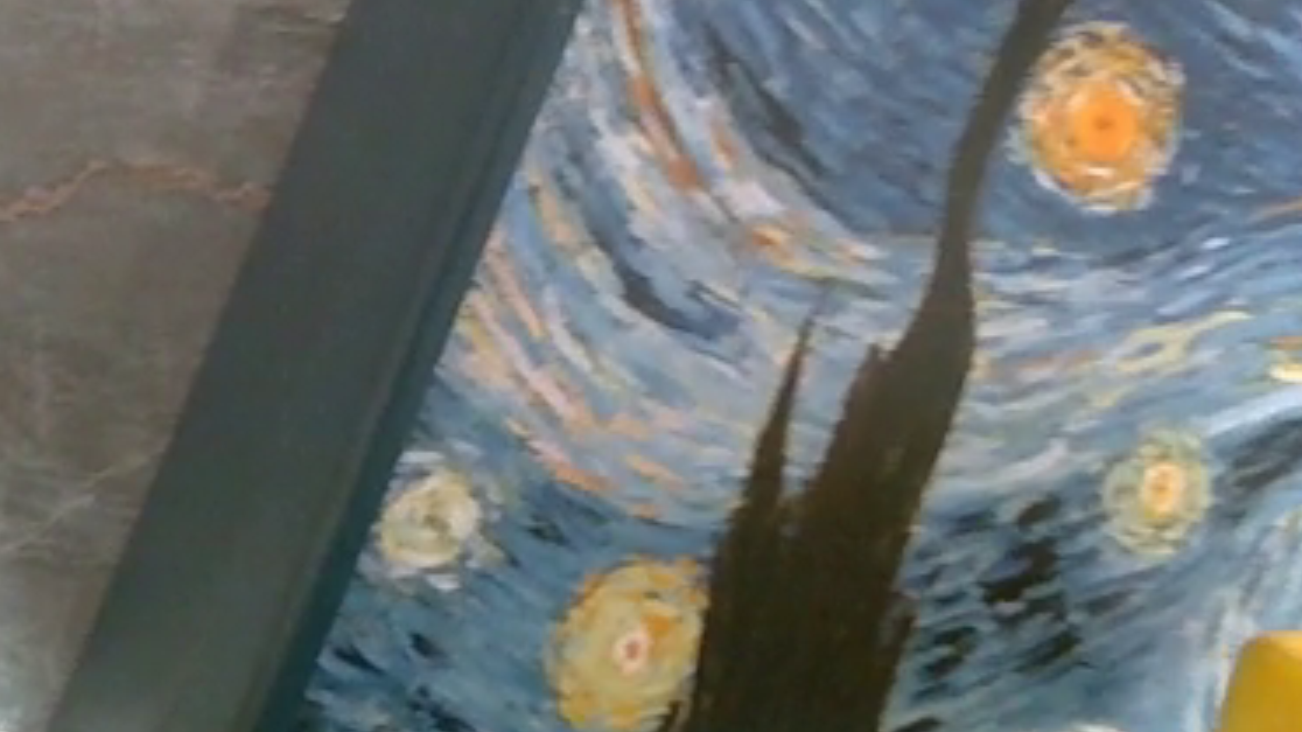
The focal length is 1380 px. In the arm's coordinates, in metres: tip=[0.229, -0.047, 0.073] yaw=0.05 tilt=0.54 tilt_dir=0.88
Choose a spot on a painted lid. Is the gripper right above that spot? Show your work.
Painted lid: pixel (911, 502)
Going straight down, the gripper lands at: (528, 695)
Gap right in the picture ~ 0.024 m
Gap up in the picture ~ 0.013 m
Picture right, in the arm's axes = (cos(yaw), sin(yaw)) = (cos(0.05), sin(0.05)) = (0.999, 0.050)
Picture up, in the arm's axes = (-sin(yaw), cos(yaw)) = (-0.050, 0.999)
Move = gap right * picture right + gap up * picture up = 0.024 * (0.999, 0.050) + 0.013 * (-0.050, 0.999) = (0.023, 0.014) m
New position = tip + move = (0.229, -0.047) + (0.023, 0.014) = (0.252, -0.033) m
Distance to move = sqrt(0.023**2 + 0.014**2) = 0.027 m
Lined up (within 0.02 m)? 0.027 >= 0.02, so no
